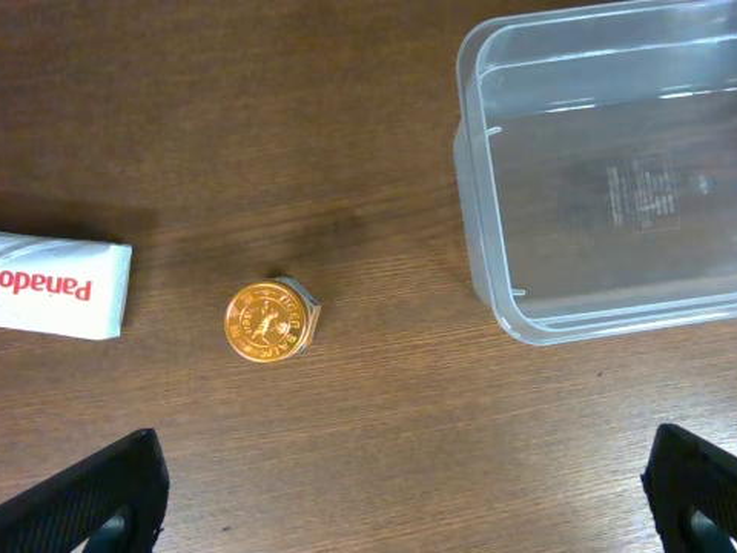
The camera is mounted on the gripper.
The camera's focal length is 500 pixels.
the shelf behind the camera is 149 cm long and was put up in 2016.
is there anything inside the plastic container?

no, it looks empty.

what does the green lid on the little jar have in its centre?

the lid's gold, not green, with a leaping tiger

In the actual world, the gold round tin seen at (272, 321) is how far from the spot at pixel (446, 203)? Round it.

12 cm

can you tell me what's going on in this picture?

it's a view down onto a brown wood-grain surface with a white panadol box on the left, a small jar with a gold lid near the middle and a clear plastic container on the right. two black gripper fingers poke in at the bottom corners.

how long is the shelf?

the shelf is 149 cm long.

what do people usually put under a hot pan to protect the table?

a trivet or heat mat

